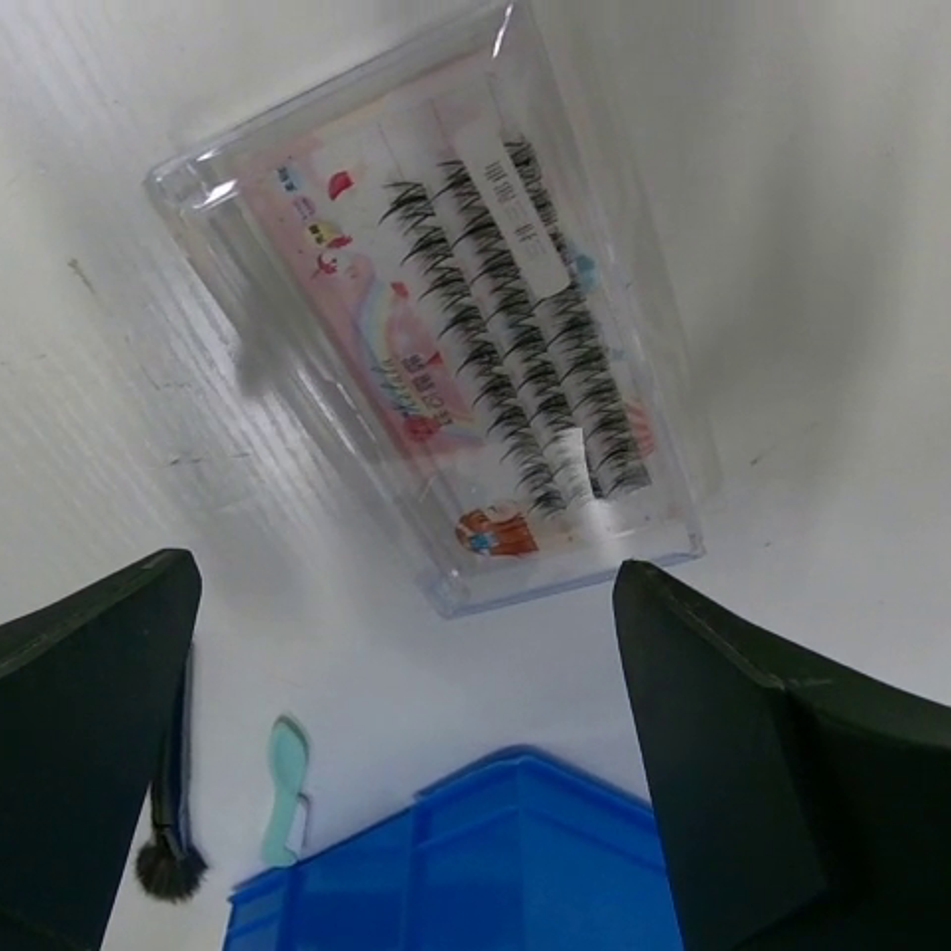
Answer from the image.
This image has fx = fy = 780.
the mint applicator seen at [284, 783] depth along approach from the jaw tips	8 mm.
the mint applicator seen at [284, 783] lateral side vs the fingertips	Left.
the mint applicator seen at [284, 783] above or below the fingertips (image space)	Below.
